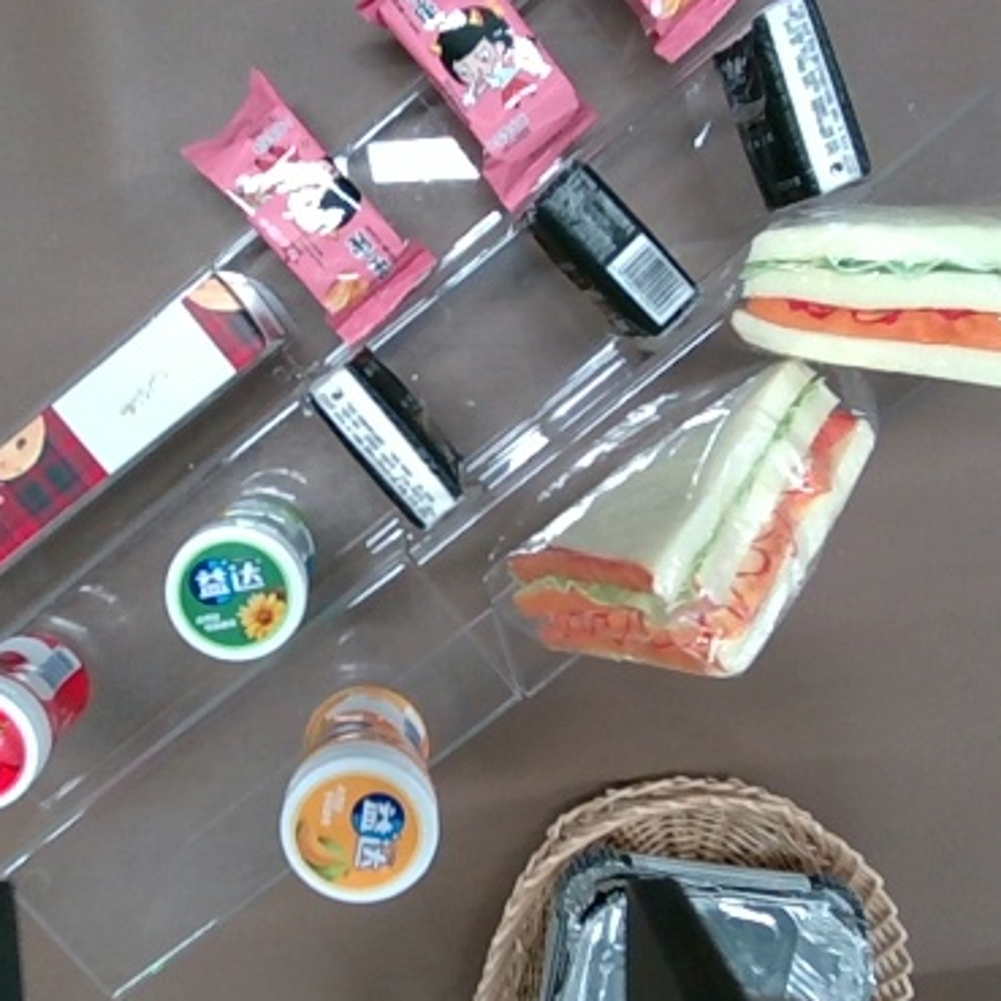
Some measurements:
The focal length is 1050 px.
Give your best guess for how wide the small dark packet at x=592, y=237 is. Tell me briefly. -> About 3.3 cm across.
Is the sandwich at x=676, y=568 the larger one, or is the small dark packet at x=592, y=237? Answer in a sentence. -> The sandwich is physically larger.
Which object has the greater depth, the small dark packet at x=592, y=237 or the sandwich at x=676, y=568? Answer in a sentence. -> The small dark packet is more distant.
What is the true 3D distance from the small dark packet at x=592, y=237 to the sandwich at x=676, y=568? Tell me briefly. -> Roughly 15.7 cm.
